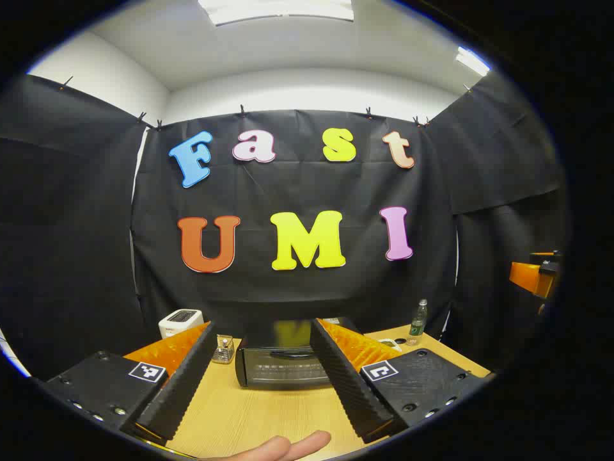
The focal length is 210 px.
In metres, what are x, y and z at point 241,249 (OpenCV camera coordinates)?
(-0.275, 0.091, 0.829)

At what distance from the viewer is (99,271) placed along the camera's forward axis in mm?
486

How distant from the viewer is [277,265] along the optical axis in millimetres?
842

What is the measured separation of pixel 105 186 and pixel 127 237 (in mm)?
301

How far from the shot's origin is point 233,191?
87.6 centimetres

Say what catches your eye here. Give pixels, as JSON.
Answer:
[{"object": "glass door", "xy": [284, 366]}, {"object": "light wood-grain table", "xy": [249, 416]}]

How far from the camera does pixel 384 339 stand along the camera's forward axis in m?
0.652

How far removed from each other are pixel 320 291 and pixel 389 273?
34.1 cm

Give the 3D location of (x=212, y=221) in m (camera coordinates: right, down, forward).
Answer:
(-0.417, -0.046, 0.839)

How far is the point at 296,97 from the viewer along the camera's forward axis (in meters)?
1.067

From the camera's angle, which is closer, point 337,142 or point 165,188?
point 165,188

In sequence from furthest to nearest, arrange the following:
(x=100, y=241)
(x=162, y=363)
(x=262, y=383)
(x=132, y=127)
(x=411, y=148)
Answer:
(x=411, y=148), (x=132, y=127), (x=100, y=241), (x=262, y=383), (x=162, y=363)

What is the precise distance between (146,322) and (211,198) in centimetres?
77.7

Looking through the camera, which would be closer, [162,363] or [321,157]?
[162,363]

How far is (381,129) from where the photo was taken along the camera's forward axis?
3.384ft

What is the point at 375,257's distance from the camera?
2.918 feet

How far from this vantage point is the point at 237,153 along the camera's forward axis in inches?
35.19

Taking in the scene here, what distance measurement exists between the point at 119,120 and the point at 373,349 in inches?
50.52
